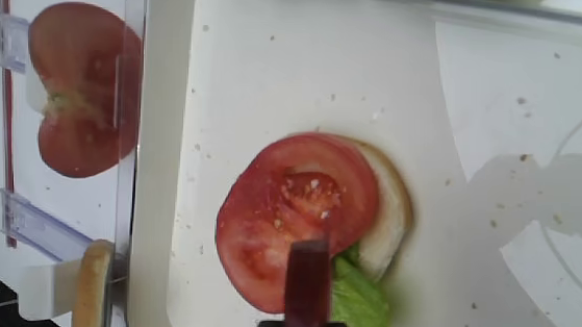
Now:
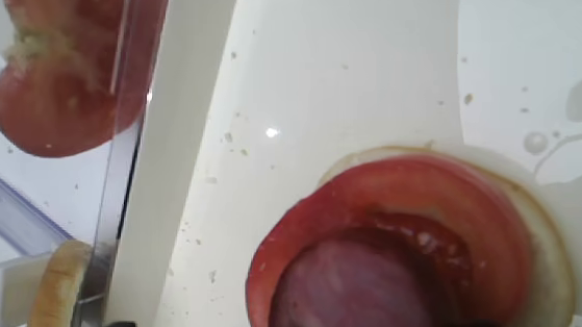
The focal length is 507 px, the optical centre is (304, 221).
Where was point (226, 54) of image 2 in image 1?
[188, 90]
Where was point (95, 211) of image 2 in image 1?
[114, 221]
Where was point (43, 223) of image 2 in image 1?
[77, 238]
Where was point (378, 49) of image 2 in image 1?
[279, 72]
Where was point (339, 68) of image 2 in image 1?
[259, 88]
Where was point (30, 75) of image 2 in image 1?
[60, 122]
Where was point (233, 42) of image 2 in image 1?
[192, 82]
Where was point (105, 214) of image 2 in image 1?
[120, 213]
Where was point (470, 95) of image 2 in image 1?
[334, 92]
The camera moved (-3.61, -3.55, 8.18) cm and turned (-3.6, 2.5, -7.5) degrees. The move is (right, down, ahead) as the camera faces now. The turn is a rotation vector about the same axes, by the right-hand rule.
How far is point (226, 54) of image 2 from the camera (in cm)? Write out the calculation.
Same point in image 1: (188, 90)
Lens distortion: small
Without the rotation = (188, 90) rotated by (3.6, -2.5, 7.5) degrees = (183, 38)
Shift in x = 183 - 226 = -43 px
Pixels from centre = 183 - 304 = -121 px
Depth = (focal length * move right - pixels from centre * move ahead) / shift = (507 * (-3.61) - (-121) * 8.18) / (-43) = (-1830.27 - (-989.78)) / (-43) = -840.49 / (-43) = 19.5 cm
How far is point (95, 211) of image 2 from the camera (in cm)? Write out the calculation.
Same point in image 1: (114, 221)
Lens distortion: small
Without the rotation = (114, 221) rotated by (3.6, -2.5, 7.5) degrees = (91, 162)
Shift in y = 162 - 211 = -49 px
Pixels from centre = 162 - 221 = -59 px
Depth = (focal length * move down - pixels from centre * move ahead) / shift = (507 * (-3.55) - (-59) * 8.18) / (-49) = (-1799.85 - (-482.62)) / (-49) = -1317.23 / (-49) = 26.9 cm
